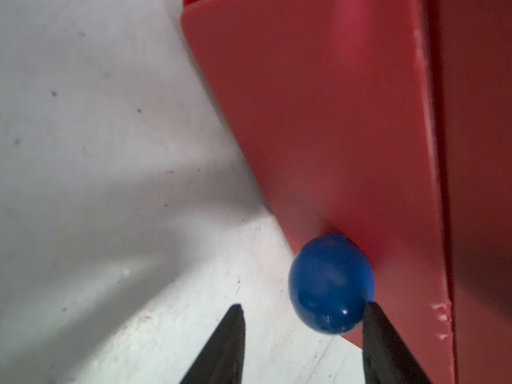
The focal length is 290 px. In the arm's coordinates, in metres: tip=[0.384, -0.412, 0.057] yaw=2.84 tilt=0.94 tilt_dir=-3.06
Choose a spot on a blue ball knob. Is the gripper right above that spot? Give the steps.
Blue ball knob: pixel (330, 272)
Spot straight below the gripper: (289, 313)
Error right in the picture ≈ 0.011 m
Error up in the picture ≈ 0.012 m
Picture right, in the arm's axes = (cos(yaw), sin(yaw)) = (cos(2.84), sin(2.84)) = (-0.955, 0.297)
Picture up, in the arm's axes = (-sin(yaw), cos(yaw)) = (-0.297, -0.955)
Move = error right × picture right + error up × picture up = 0.011 × (-0.955, 0.297) + 0.012 × (-0.297, -0.955) = (-0.014, -0.008) m
Goal = tip + move = (0.384, -0.412) + (-0.014, -0.008) = (0.370, -0.420) m
Distance to move = √((-0.014)² + (-0.008)²) = 0.016 m
Lined up (within 0.02 m)? 0.016 < 0.02, so yes
